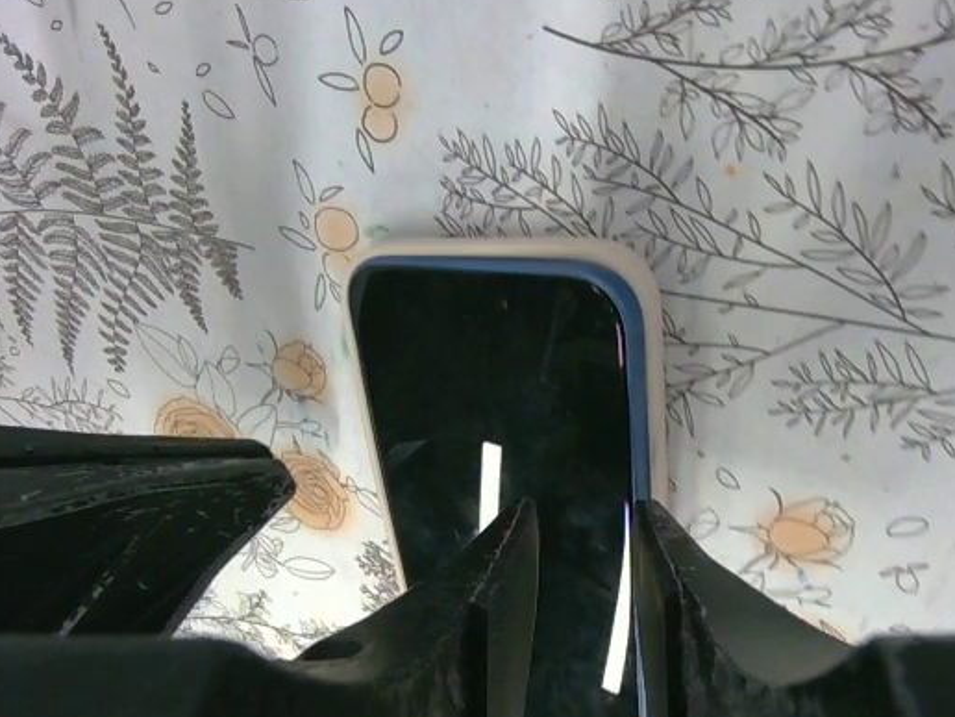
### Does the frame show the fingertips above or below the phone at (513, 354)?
Below

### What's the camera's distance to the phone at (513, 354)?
156 mm

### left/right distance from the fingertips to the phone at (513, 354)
Left: 14 mm

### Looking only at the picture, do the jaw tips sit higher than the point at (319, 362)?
No

